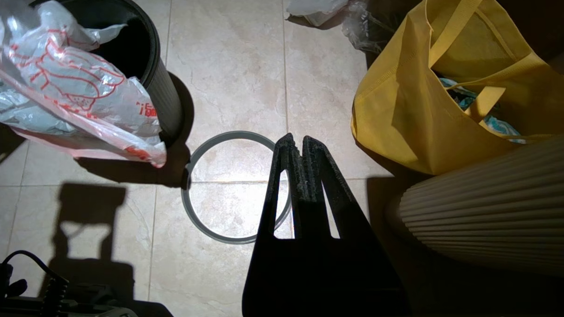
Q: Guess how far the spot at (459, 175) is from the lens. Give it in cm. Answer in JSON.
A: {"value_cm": 45.4}
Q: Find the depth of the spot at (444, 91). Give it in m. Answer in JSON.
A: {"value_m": 0.403}
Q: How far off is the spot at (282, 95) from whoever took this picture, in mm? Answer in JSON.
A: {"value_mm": 752}
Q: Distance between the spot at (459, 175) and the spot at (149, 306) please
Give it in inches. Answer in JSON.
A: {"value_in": 24.8}
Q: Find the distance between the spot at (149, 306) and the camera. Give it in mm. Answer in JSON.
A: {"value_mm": 616}
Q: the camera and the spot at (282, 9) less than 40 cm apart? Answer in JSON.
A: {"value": false}
